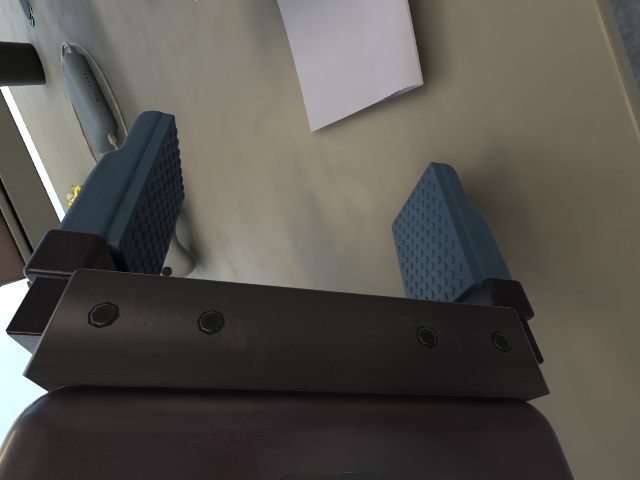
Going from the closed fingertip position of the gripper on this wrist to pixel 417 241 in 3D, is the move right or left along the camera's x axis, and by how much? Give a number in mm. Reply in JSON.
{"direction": "right", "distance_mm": 43}

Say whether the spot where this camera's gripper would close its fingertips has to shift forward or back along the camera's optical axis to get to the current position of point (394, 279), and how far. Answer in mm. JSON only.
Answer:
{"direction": "forward", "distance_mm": 49}

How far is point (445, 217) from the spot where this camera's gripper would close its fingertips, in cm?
5.4

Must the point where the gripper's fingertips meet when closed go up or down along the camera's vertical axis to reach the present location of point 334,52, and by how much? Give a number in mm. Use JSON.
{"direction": "up", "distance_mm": 63}

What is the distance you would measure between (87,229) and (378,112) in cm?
12.4

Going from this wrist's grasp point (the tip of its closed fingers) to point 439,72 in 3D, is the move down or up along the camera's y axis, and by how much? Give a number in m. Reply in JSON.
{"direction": "up", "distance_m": 0.041}

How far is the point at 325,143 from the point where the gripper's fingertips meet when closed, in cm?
6.1

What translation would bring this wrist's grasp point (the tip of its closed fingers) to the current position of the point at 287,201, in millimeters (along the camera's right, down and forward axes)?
(-15, -2, 93)

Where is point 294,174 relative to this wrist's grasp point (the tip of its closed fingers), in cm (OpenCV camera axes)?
(-0.9, -1.7, 7.9)

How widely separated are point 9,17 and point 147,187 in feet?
3.044

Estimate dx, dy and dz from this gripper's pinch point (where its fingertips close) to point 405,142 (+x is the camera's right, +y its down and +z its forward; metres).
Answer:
(0.045, -0.020, 0.019)

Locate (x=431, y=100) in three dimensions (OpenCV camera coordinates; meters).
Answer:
(0.045, -0.056, 0.134)

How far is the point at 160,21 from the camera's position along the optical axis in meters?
0.262

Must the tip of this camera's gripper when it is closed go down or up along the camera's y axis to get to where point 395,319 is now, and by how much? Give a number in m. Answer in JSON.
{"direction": "down", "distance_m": 0.040}

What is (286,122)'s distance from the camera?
0.650 feet

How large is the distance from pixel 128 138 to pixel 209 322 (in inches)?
2.55

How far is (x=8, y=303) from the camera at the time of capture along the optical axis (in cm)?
199.1

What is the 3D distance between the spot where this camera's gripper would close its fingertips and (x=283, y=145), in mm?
87

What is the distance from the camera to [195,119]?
27.4 cm

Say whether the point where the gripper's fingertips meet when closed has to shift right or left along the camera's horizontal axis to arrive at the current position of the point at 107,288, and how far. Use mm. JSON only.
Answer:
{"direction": "left", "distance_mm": 31}
